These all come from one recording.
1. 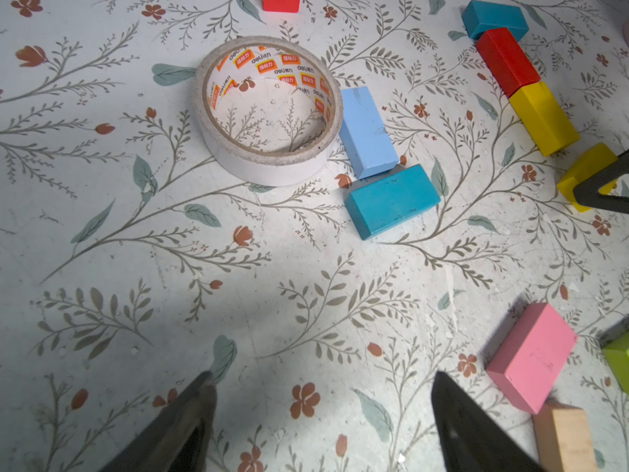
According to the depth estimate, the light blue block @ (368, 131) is 18.4 cm from the camera.
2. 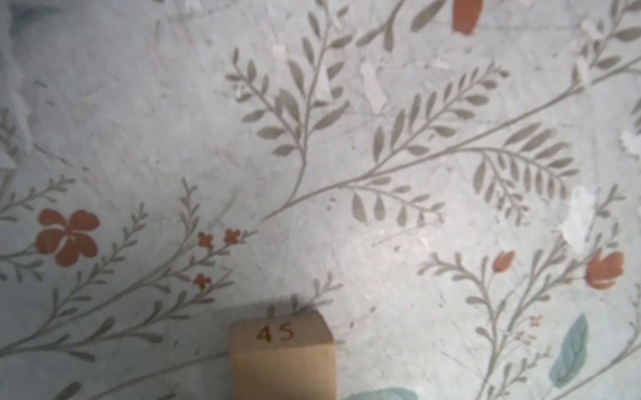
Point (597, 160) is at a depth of 10.2 cm.
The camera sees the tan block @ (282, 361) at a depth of 7.5 cm.
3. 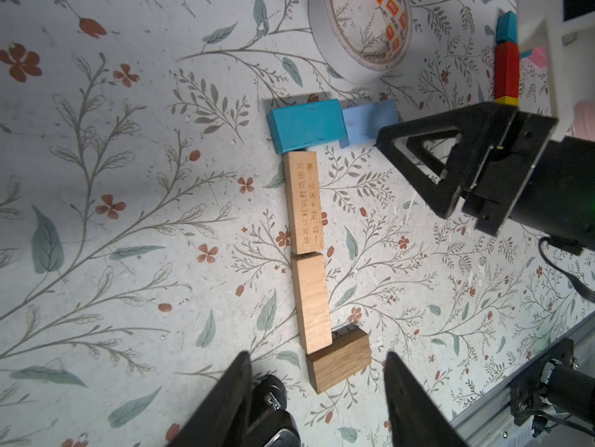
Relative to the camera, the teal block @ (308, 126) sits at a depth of 19.1 cm.
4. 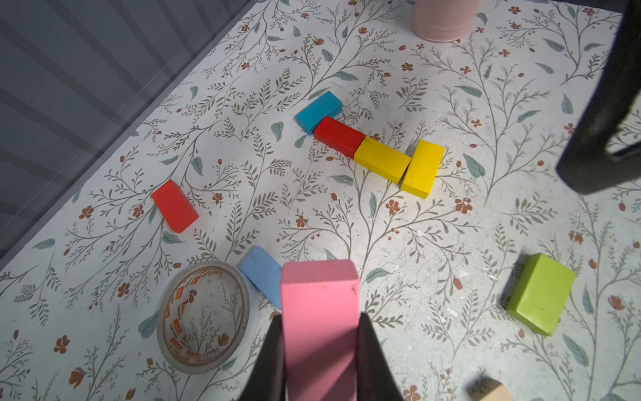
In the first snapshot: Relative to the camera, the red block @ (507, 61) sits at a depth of 23.4 cm.
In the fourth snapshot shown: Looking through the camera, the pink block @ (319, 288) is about 7.7 cm away.
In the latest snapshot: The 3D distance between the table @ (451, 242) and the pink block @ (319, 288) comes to 21.0 cm.
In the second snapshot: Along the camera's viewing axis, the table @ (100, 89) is 7.0 cm out.
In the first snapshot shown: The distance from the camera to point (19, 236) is 14.2 cm.
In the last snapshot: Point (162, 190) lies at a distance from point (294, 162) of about 16.8 cm.
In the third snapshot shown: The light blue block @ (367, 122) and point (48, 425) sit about 28.5 cm from each other.
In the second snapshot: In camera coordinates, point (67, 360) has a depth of 7.7 cm.
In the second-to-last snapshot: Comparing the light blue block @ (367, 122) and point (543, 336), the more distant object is point (543, 336).
